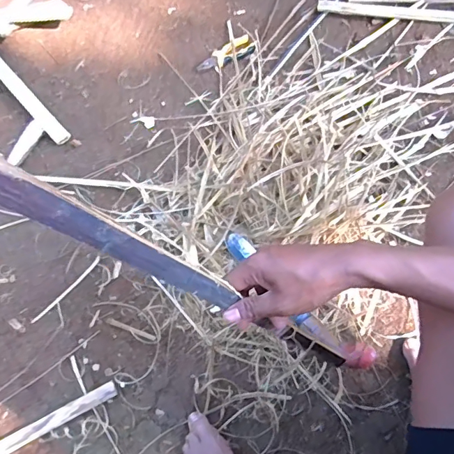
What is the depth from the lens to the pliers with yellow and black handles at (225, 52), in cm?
104.2
